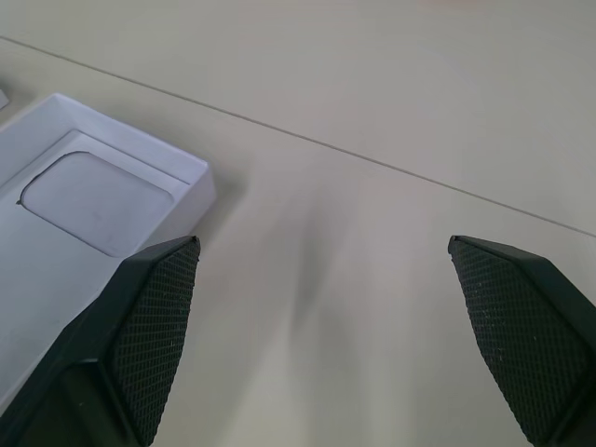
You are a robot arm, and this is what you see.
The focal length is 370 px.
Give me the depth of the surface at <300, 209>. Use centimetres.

Estimated at 19.0 centimetres.

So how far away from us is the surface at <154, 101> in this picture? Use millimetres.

Close to 236 millimetres.

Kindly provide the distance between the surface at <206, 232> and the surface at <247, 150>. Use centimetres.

Around 5.9 centimetres.

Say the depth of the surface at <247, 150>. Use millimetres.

About 212 millimetres from the camera.

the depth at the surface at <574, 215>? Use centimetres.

Maybe 19.4 centimetres.

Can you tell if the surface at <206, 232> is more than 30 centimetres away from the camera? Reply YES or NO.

NO

